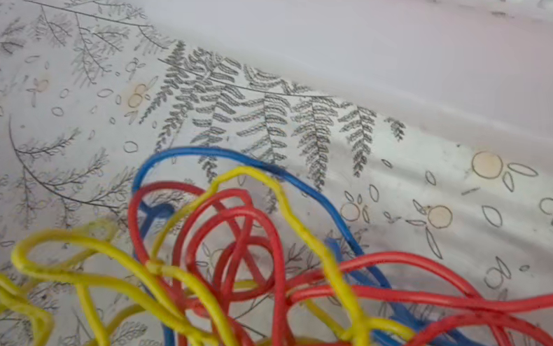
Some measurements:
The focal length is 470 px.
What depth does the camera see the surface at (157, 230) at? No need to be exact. 215 mm.
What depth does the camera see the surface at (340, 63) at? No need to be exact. 65 mm.
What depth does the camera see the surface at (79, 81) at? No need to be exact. 290 mm.
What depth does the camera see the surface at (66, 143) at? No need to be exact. 271 mm.
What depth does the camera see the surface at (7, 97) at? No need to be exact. 317 mm.
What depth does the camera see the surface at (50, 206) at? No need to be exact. 255 mm.
